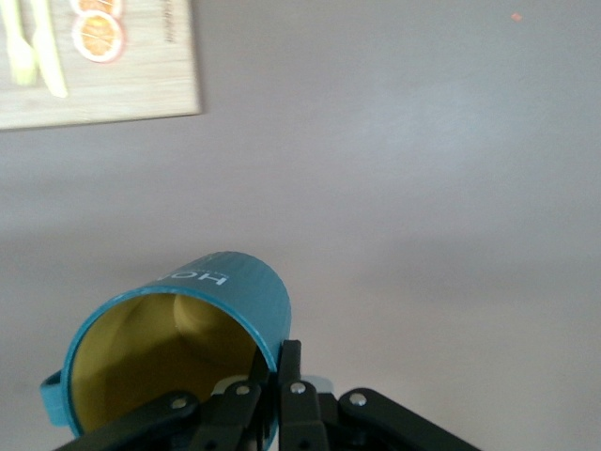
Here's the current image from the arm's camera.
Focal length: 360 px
Find the distance between the cup seen at (188, 348) and the camera. 22.0 cm.
What's the distance to pixel (127, 342) from the camera position? 17.4 cm.
depth of pixel (515, 436) 52.0 cm.
Depth of pixel (99, 206) from the viewer? 48.5 cm.
what depth is pixel (262, 156) at 47.8 cm.
What's the range from the camera to pixel (63, 43)? 44.2 cm.
Tell me how far into the scene pixel (491, 147) sits, measured from the camera. 47.6 cm.
